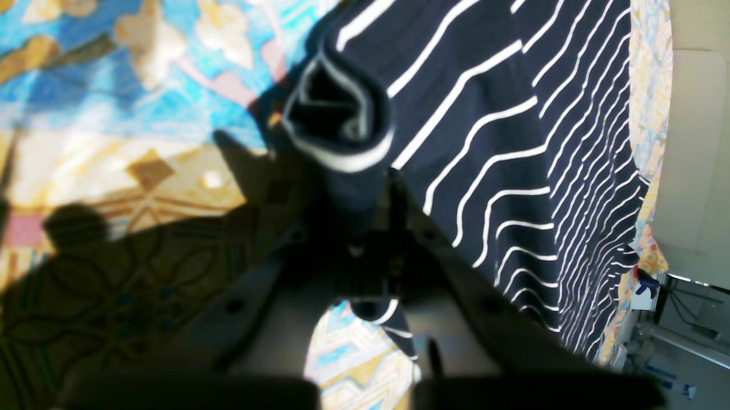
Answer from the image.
How far away does point (192,298) sit from the point where this was shot?
a. 40 cm b. 15 cm c. 9 cm d. 24 cm
c
distance from camera to point (712,75)?
a. 59 cm b. 35 cm
a
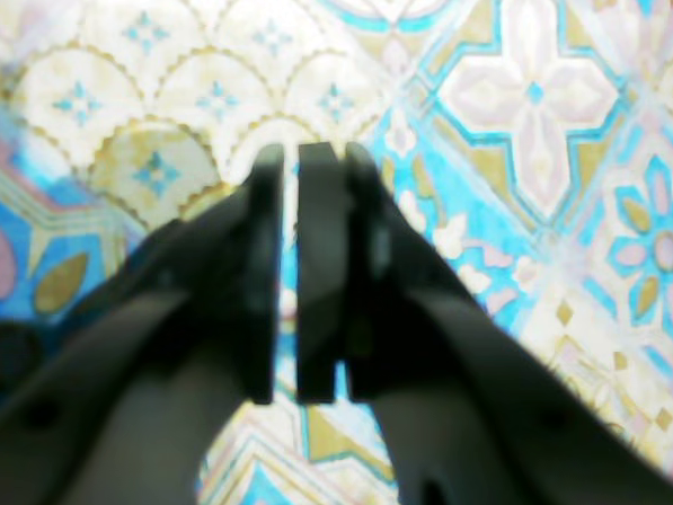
How far away does point (109,182) sit from the point where this was shot?
a. 12 cm b. 17 cm
b
distance from camera to point (67,388)?
a. 10 cm b. 7 cm
b
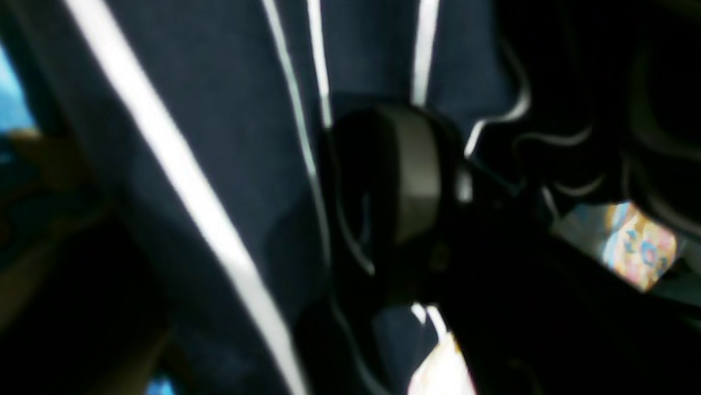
How far away does point (55,188) sit from the point where this was shot?
a. 16 cm b. 5 cm c. 3 cm d. 9 cm
d
distance from camera to point (44,221)?
a. 20 cm b. 9 cm c. 13 cm d. 6 cm
b
